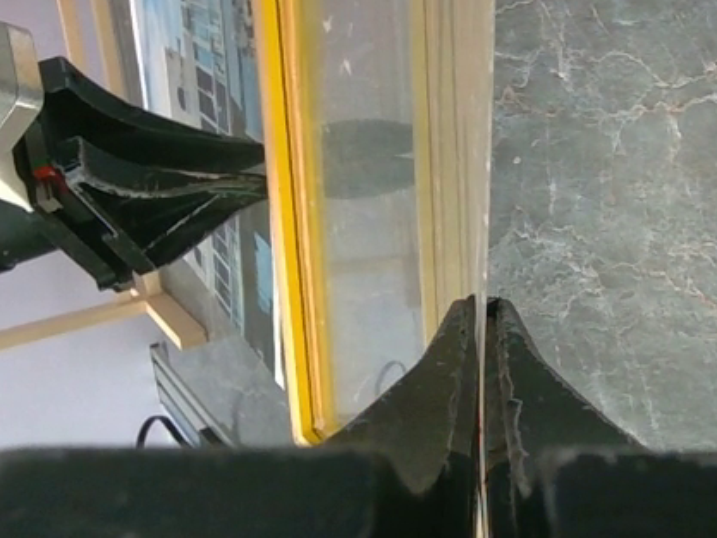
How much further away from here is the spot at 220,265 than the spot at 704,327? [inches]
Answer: 15.1 inches.
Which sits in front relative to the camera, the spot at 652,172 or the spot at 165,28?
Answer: The spot at 652,172.
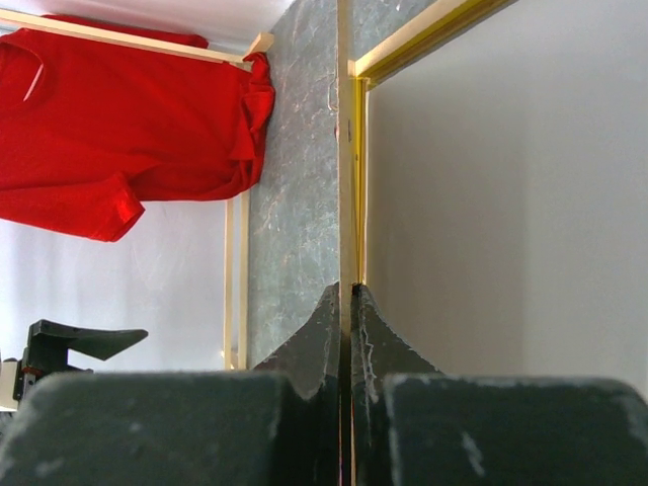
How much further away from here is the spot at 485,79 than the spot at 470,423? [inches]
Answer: 9.7 inches.
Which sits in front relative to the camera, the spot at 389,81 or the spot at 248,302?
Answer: The spot at 389,81.
